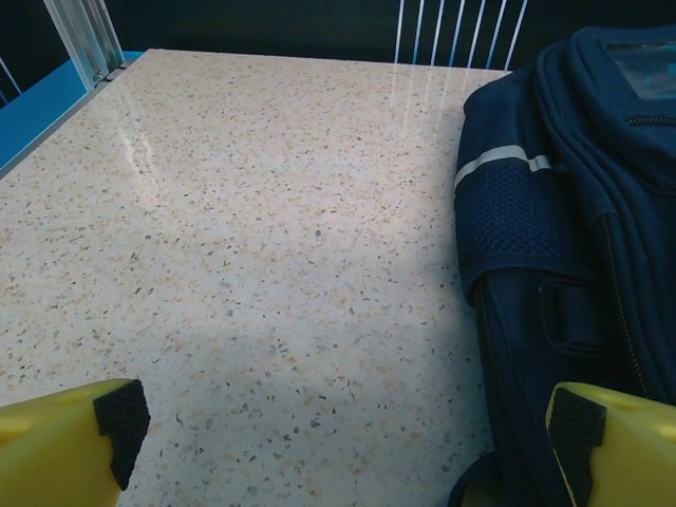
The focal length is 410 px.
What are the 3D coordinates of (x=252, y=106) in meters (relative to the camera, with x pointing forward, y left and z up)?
(0.345, 0.071, 0.123)

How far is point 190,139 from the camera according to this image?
0.311 m

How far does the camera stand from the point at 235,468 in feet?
0.508

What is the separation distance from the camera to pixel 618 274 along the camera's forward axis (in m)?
0.143

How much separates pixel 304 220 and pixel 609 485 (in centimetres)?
19.9

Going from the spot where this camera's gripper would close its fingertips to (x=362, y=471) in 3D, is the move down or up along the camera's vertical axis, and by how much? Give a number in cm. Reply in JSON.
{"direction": "down", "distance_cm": 4.8}

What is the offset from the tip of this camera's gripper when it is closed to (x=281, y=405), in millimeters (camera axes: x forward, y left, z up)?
(79, 25, -29)

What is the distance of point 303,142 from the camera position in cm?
30.7

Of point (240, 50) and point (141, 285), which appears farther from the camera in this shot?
point (240, 50)

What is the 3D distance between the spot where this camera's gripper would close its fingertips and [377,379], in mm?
90

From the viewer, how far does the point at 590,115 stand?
19.7 centimetres

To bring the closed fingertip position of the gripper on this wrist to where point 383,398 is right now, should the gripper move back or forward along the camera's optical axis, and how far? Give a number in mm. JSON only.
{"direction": "forward", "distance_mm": 81}

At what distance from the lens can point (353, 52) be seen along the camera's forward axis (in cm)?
42.0

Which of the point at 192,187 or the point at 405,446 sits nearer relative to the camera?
the point at 405,446

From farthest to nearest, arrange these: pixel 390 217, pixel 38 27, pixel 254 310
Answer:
pixel 38 27
pixel 390 217
pixel 254 310

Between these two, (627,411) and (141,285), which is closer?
(627,411)

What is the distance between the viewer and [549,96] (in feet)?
0.734

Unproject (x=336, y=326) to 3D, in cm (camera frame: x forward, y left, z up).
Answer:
(19.8, 0.1, -3.6)

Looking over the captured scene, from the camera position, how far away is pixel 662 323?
13.0 cm

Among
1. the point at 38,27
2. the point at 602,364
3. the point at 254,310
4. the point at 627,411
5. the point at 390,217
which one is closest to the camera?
the point at 627,411

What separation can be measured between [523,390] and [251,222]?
17.0cm

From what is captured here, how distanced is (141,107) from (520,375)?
0.348 meters

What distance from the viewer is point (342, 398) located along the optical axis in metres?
0.174

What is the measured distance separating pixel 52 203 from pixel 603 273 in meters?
0.306

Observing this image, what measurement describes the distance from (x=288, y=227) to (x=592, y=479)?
19.3 cm

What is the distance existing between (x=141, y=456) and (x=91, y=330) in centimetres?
7.1

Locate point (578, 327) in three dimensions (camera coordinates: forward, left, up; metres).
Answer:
(0.149, -0.088, -0.027)
